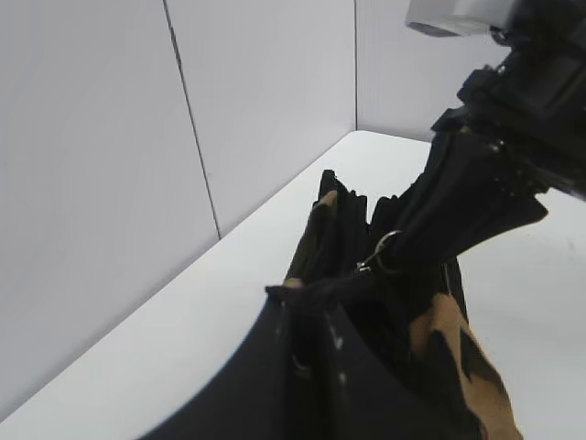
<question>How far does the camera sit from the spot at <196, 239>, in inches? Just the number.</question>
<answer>24</answer>
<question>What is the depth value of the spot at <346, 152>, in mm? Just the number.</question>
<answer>849</answer>
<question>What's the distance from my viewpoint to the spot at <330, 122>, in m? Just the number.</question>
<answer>0.83</answer>
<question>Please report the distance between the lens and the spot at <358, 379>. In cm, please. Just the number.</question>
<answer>8</answer>
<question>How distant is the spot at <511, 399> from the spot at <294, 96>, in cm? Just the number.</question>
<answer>51</answer>
